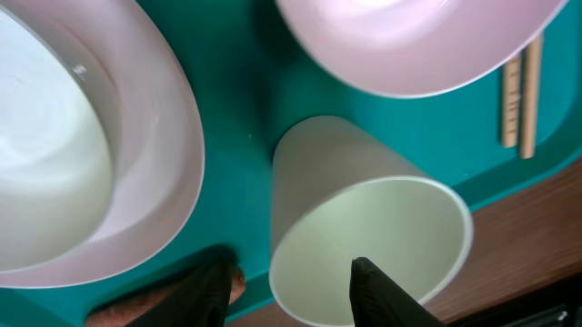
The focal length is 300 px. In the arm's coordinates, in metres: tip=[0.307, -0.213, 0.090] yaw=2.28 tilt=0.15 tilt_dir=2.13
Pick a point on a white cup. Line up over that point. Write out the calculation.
White cup: pixel (328, 172)
Where the gripper would land: (284, 243)
Error right in the picture ~ 0.018 m
Error up in the picture ~ 0.021 m
Picture right, in the arm's axes = (cos(yaw), sin(yaw)) = (cos(2.28), sin(2.28)) = (-0.651, 0.759)
Picture up, in the arm's axes = (-sin(yaw), cos(yaw)) = (-0.759, -0.651)
Move = error right * picture right + error up * picture up = 0.018 * (-0.651, 0.759) + 0.021 * (-0.759, -0.651) = (-0.028, 0.000) m
New position = tip + move = (0.307, -0.213) + (-0.028, 0.000) = (0.279, -0.213) m
Length of the move = sqrt((-0.028)**2 + 0.000**2) = 0.028 m
Lined up before the move (within 0.02 m)? 0.028 >= 0.02, so no
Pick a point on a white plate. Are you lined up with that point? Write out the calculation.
White plate: pixel (100, 33)
Where the gripper would land: (284, 243)
Error right in the picture ~ -0.072 m
Error up in the picture ~ 0.065 m
Picture right, in the arm's axes = (cos(yaw), sin(yaw)) = (cos(2.28), sin(2.28)) = (-0.651, 0.759)
Picture up, in the arm's axes = (-sin(yaw), cos(yaw)) = (-0.759, -0.651)
Move = error right * picture right + error up * picture up = -0.072 * (-0.651, 0.759) + 0.065 * (-0.759, -0.651) = (-0.002, -0.097) m
New position = tip + move = (0.307, -0.213) + (-0.002, -0.097) = (0.305, -0.310) m
Length of the move = sqrt((-0.002)**2 + (-0.097)**2) = 0.097 m
Lined up (within 0.02 m)? 0.097 >= 0.02, so no
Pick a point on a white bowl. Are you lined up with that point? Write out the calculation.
White bowl: pixel (406, 58)
Where the gripper would land: (284, 243)
Error right in the picture ~ 0.064 m
Error up in the picture ~ 0.056 m
Picture right, in the arm's axes = (cos(yaw), sin(yaw)) = (cos(2.28), sin(2.28)) = (-0.651, 0.759)
Picture up, in the arm's axes = (-sin(yaw), cos(yaw)) = (-0.759, -0.651)
Move = error right * picture right + error up * picture up = 0.064 * (-0.651, 0.759) + 0.056 * (-0.759, -0.651) = (-0.084, 0.012) m
New position = tip + move = (0.307, -0.213) + (-0.084, 0.012) = (0.223, -0.201) m
Length of the move = sqrt((-0.084)**2 + 0.012**2) = 0.085 m
Lined up (within 0.02 m)? 0.085 >= 0.02, so no
